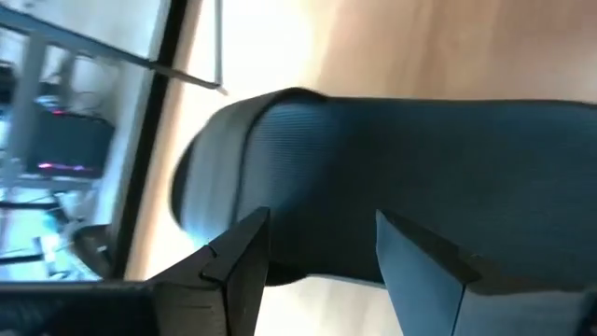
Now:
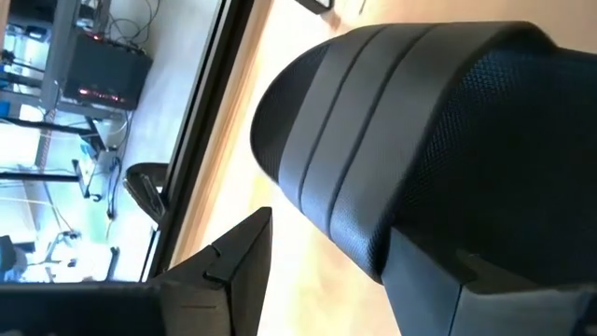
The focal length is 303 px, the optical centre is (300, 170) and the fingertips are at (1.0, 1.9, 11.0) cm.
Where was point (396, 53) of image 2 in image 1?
[226, 122]
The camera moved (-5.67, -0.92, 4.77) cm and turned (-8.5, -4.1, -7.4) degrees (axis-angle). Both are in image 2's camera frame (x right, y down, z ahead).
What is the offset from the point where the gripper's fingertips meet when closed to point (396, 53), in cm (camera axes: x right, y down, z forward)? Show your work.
In image 1: (226, 122)
Lens distortion: small
Corrected for the turn = (226, 122) rotated by (8.5, 4.1, 7.4) degrees = (256, 68)
Disparity in x = 256 - 396 = -140 px
Pixels from centre = 256 - 300 = -44 px
Depth = (focal length * move right - pixels from centre * move ahead) / disparity = (303 * (-5.67) - (-44) * 4.77) / (-140) = (-1718.01 - (-209.88)) / (-140) = -1508.13 / (-140) = 10.8 cm
Right of the camera = (x - centre x) * depth / focal length = (396 - 300) * 10.8 / 303 = 3.4 cm
Down from the camera = (y - centre y) * depth / focal length = (53 - 170) * 10.8 / 303 = -4.2 cm
Offset = (right, down, depth) - fingertips = (3.4, -4.2, 10.8) - (1.0, 1.9, 11.0) = (2.4, -6.1, -0.2) cm
Between the fingers? no
